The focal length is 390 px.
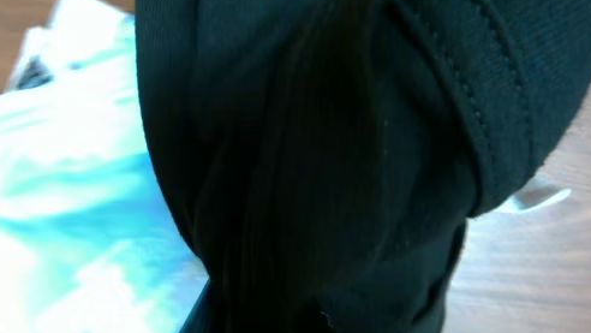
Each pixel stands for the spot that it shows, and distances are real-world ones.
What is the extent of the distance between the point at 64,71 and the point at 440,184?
283 mm

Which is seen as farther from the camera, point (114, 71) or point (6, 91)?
point (6, 91)

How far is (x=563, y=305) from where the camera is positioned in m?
0.30

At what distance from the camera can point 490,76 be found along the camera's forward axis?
0.15 m

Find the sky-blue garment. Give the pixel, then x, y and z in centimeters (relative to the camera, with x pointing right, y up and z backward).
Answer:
[55, 223], at (-18.7, -4.4, -29.0)

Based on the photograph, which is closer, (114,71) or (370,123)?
(370,123)

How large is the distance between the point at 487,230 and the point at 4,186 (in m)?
0.38

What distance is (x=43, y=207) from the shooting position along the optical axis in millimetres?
289

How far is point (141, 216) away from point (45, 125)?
0.10 m

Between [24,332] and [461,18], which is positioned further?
[24,332]

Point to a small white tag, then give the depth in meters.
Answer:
(538,195), 0.308 meters

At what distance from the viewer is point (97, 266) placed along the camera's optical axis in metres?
0.29

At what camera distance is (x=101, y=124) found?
0.29m

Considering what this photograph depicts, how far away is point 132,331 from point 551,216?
323 millimetres

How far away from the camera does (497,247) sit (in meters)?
0.31

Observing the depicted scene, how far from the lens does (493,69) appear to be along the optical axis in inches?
6.02

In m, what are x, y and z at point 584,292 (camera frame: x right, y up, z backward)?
(0.207, -0.090, -0.301)

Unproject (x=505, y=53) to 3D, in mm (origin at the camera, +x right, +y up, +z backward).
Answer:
(78, 43, -152)

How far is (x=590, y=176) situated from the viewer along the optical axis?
12.08 inches
